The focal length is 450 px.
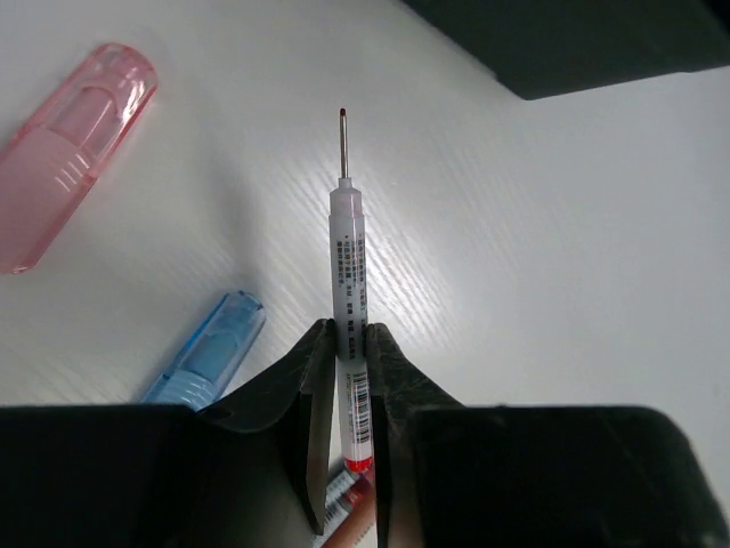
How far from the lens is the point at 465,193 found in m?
0.224

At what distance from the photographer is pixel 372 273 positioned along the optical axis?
0.209 metres

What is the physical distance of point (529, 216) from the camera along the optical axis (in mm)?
244

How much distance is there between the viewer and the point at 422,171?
211 millimetres

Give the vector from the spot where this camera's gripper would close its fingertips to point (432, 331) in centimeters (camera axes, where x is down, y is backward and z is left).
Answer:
(1.0, -8.0, -3.9)

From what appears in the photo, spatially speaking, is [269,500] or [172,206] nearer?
[269,500]

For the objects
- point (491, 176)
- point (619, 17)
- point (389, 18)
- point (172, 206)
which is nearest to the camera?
point (619, 17)

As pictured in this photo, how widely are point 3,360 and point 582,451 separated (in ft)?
0.614

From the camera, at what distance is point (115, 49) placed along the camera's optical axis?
145mm

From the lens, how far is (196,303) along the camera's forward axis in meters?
0.177

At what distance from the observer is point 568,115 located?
0.244 m

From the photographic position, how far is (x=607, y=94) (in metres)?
0.254

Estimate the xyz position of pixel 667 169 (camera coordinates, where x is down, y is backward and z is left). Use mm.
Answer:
(-72, -288, -195)

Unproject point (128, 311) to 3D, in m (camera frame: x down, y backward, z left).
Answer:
(0.012, -0.167, 0.090)

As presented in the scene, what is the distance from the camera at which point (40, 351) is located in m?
0.157

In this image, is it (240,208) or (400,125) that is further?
(400,125)

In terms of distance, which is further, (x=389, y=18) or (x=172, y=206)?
(x=389, y=18)

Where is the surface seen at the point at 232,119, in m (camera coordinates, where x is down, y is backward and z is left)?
(-0.062, -0.172, 0.053)

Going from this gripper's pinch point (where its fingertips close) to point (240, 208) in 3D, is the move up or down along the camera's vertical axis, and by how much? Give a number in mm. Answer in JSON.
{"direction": "up", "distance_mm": 45}

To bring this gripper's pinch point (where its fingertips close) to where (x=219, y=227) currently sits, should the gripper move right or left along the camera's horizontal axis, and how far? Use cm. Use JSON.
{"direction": "left", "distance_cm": 5.3}

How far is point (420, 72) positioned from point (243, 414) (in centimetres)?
18.0

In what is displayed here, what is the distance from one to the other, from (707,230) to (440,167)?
0.767 feet

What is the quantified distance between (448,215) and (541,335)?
0.099 metres

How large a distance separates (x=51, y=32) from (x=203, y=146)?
56mm

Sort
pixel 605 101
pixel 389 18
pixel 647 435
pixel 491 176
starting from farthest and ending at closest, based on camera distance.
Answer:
pixel 605 101, pixel 491 176, pixel 389 18, pixel 647 435

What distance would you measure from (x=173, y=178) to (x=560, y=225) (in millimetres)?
204

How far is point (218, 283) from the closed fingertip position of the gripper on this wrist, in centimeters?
6.4
